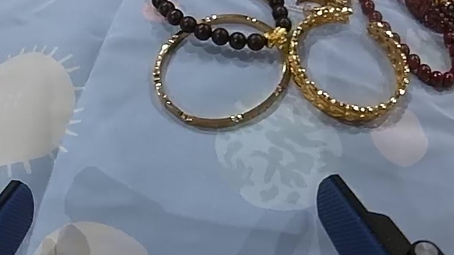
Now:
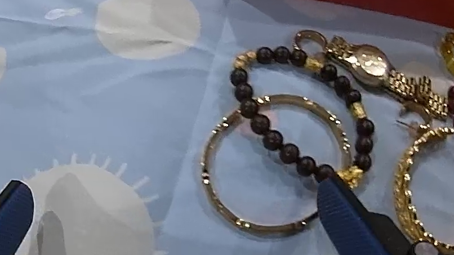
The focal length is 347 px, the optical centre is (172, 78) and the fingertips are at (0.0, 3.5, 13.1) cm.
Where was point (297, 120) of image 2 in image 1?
[200, 6]
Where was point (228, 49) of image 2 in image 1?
out of view
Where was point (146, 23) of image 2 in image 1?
out of view
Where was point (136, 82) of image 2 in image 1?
out of view
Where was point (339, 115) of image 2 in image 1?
[236, 4]
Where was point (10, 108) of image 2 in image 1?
out of view
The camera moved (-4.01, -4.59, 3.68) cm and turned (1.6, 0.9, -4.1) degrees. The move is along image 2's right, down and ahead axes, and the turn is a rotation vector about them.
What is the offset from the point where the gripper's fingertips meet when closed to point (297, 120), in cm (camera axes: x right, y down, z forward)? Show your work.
In image 1: (200, 6)
Lens distortion: small
With the camera's turn undone = (200, 6) rotated by (-1.6, -0.9, 4.1) degrees = (199, 18)
Parallax in y = 18 - 120 = -102 px
Pixels from centre = 18 - 78 = -60 px
Depth = (focal length * move down - pixels from centre * move ahead) / parallax = (347 * (-4.59) - (-60) * 3.68) / (-102) = (-1592.73 - (-220.8)) / (-102) = -1371.93 / (-102) = 13.5 cm
Right of the camera: about 5.1 cm
Down from the camera: about 1.7 cm
From the fingertips = (right, down, depth) - fingertips = (5.1, 1.7, 13.5) - (0.0, 3.5, 13.1) = (5.1, -1.8, 0.4) cm
Between the fingers? no
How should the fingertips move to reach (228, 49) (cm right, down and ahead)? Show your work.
In image 1: out of view, so can't triangulate
Depth by eye: about 15.8 cm
Right of the camera = (x - centre x) * depth / focal length = (228 - 172) * 15.8 / 347 = 2.5 cm
Down from the camera = (y - centre y) * depth / focal length = (49 - 78) * 15.8 / 347 = -1.3 cm
From the fingertips = (right, down, depth) - fingertips = (2.5, -1.3, 15.8) - (0.0, 3.5, 13.1) = (2.5, -4.8, 2.7) cm
Between the fingers? no
